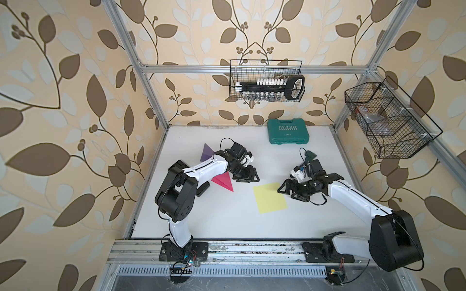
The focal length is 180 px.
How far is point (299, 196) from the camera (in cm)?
76.4
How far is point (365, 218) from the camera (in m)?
0.48
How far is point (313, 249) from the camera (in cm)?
74.4
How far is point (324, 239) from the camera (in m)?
0.69
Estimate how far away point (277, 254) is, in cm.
74.9
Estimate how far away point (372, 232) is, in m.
0.44
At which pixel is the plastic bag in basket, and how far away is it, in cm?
(377, 124), 71.1 cm
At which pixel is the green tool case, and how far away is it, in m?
(287, 130), 1.138 m
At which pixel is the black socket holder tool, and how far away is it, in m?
(290, 87), 0.855 m
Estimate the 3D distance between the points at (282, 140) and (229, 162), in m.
0.53
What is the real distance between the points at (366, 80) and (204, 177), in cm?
99.8
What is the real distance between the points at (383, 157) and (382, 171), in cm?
6.9
